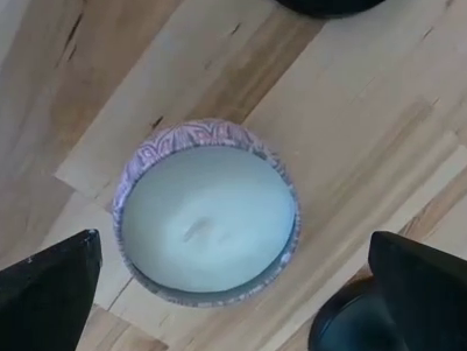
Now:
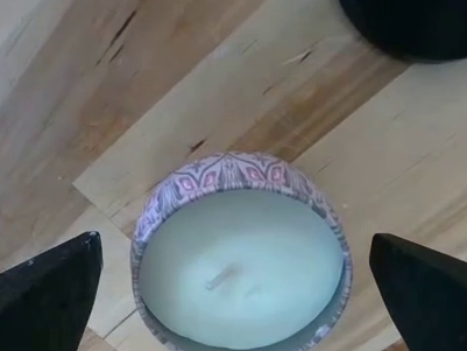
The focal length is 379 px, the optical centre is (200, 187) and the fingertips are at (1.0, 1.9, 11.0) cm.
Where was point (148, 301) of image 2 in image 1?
[135, 260]
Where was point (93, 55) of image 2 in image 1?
[51, 59]
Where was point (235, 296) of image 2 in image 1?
[210, 244]
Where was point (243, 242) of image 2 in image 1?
[207, 194]
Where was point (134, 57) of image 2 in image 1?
[87, 55]
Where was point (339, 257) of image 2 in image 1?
[287, 191]
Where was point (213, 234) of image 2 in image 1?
[180, 194]
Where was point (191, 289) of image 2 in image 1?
[170, 244]
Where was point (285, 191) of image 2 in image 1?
[228, 143]
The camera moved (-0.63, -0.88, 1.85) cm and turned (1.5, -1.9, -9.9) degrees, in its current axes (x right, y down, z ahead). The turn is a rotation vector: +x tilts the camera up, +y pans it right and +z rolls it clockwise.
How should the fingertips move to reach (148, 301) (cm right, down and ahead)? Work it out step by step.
Match in image 1: (135, 260)
Lens distortion: small
Corrected for the turn = (135, 260) rotated by (-1.5, 1.9, 9.9) degrees = (135, 259)
Disparity in y = 259 − 301 = -42 px
Pixels from centre = 259 − 187 = 72 px
Depth = (focal length × move down − pixels from centre × move ahead) / disparity = (379 × (-0.88) − 72 × 1.85) / (-42) = (-333.52 − 133.2) / (-42) = -466.72 / (-42) = 11.1 cm
Right of the camera = (x − centre x) × depth / focal length = (148 − 200) × 11.1 / 379 = -1.5 cm
Down from the camera = (y − centre y) × depth / focal length = (301 − 187) × 11.1 / 379 = 3.3 cm
Offset = (right, down, depth) − fingertips = (-1.5, 3.3, 11.1) − (1.0, 1.9, 11.0) = (-2.5, 1.4, 0.1) cm
Between the fingers? maybe
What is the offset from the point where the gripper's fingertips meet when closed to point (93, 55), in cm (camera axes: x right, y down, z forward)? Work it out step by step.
Match in image 1: (51, 59)
Lens distortion: small
Corrected for the turn = (51, 59) rotated by (-1.5, 1.9, 9.9) degrees = (89, 49)
Disparity in y = 49 − 55 = -6 px, too small to triangulate
Depth by eye ≈ 11.5 cm
Right of the camera = (x − centre x) × depth / focal length = (93 − 200) × 11.5 / 379 = -3.2 cm
Down from the camera = (y − centre y) × depth / focal length = (55 − 187) × 11.5 / 379 = -4.0 cm
Offset = (right, down, depth) − fingertips = (-3.2, -4.0, 11.5) − (1.0, 1.9, 11.0) = (-4.2, -5.9, 0.5) cm
Between the fingers? no
